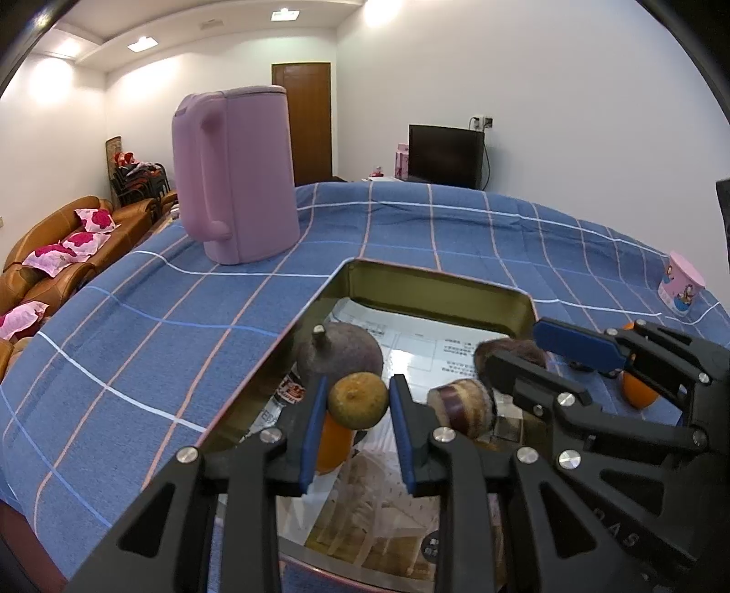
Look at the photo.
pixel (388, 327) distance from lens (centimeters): 22.0
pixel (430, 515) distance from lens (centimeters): 10.7
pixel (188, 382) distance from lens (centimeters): 16.8
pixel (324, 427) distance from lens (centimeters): 12.0
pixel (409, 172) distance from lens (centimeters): 195.9
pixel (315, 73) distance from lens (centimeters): 292.9
